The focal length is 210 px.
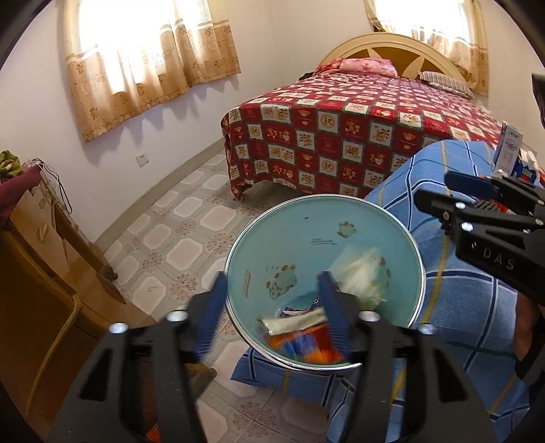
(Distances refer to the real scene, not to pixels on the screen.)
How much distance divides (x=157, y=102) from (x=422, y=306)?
165.0 cm

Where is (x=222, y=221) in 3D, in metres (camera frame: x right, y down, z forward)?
(-0.285, -0.015, 1.181)

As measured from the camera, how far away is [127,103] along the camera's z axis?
955 mm

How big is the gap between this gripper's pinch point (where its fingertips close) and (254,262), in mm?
156

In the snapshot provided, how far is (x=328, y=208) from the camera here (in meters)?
0.291

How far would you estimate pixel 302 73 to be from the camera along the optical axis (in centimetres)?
220.2

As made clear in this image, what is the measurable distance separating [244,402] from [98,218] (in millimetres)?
1405

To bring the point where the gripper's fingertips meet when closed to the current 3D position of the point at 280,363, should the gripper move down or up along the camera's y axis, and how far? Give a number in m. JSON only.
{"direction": "down", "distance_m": 0.078}

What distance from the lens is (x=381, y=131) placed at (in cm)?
59.4

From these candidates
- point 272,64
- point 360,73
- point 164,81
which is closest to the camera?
point 164,81

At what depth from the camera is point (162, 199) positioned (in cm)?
148.0

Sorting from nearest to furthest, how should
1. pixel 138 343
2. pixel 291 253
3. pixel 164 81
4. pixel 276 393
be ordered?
pixel 138 343, pixel 291 253, pixel 276 393, pixel 164 81

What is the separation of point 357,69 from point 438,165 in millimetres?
1905

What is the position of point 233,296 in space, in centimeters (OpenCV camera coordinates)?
(-4.1, 7.5, 20.8)

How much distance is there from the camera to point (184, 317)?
0.072 metres

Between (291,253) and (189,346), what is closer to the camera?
(189,346)

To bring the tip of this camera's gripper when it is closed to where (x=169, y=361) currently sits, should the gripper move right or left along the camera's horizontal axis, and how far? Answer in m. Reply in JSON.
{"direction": "left", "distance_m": 0.032}

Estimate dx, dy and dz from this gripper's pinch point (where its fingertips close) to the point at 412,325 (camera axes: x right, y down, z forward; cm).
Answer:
(12.3, 5.4, 0.9)

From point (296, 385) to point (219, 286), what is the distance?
330 millimetres

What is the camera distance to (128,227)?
129.9cm

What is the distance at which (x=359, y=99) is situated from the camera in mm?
681

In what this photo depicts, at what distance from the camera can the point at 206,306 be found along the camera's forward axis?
0.083 metres

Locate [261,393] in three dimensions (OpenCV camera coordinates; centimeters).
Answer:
(-4.0, 57.9, 54.6)

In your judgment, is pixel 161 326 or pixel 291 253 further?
pixel 291 253

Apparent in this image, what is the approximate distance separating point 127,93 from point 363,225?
1495mm

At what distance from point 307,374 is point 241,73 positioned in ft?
7.821

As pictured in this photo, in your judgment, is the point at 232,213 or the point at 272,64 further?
the point at 272,64
